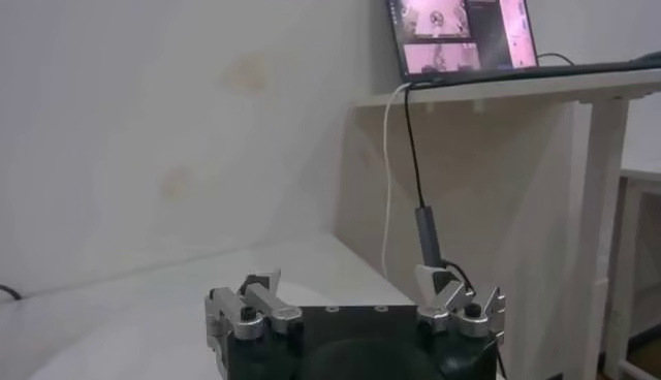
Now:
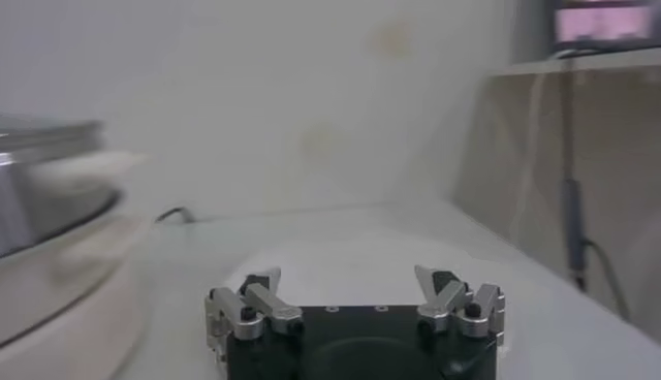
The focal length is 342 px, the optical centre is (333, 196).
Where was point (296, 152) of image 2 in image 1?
[154, 200]
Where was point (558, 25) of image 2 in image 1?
[405, 59]
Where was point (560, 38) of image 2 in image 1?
[407, 71]
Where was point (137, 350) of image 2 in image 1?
out of view
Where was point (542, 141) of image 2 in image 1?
[412, 165]
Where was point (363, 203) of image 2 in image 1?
[239, 247]
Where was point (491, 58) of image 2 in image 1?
[352, 90]
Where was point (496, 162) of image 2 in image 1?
[372, 189]
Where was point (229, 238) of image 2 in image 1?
[66, 313]
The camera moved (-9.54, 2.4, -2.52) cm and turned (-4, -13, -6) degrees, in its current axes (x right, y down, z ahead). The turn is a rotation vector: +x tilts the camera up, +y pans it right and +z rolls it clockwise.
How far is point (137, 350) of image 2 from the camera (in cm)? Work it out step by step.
Match in image 1: out of view, so can't triangulate
Depth ≈ 34.2 cm
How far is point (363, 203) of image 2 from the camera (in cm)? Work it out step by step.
Match in image 1: (239, 247)
Lens distortion: small
Corrected for the turn = (239, 247) rotated by (4, 13, 6) degrees = (316, 216)
Shift in x = 316 - 363 = -47 px
Pixels from centre = 316 - 333 = -17 px
Depth = (focal length · move right - pixels from centre · move ahead) / shift = (342 · (-9.54) - (-17) · (-2.52)) / (-47) = (-3262.68 - 42.84) / (-47) = -3305.52 / (-47) = 70.3 cm
